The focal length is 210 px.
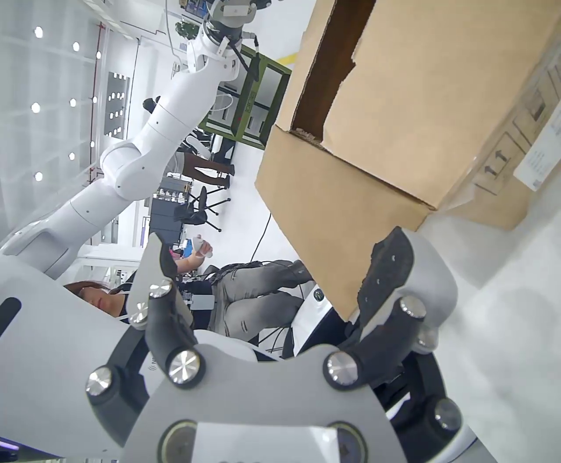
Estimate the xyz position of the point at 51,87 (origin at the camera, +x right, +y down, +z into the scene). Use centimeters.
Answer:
(-555.3, -342.0, 466.5)

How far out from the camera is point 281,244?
1.678 m

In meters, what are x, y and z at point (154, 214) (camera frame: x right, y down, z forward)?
(-3.193, -0.247, 5.577)

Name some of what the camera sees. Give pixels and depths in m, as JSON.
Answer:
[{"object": "box", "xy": [416, 109], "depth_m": 0.138}]

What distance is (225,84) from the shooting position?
1694 millimetres

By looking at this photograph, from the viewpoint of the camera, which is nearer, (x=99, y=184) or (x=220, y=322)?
(x=99, y=184)

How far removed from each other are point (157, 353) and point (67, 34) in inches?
333.60

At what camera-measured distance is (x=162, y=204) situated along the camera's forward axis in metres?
5.585

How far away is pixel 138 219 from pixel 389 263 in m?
7.134

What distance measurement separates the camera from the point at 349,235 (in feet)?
0.613

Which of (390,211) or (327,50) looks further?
(327,50)

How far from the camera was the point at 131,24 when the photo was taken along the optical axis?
5280mm

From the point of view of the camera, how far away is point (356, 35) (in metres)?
0.261

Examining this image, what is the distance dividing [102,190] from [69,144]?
7.872 metres

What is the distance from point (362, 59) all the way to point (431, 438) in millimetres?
245

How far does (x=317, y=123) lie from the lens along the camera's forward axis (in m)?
0.322

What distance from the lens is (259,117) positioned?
1.845m

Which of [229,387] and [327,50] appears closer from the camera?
[229,387]
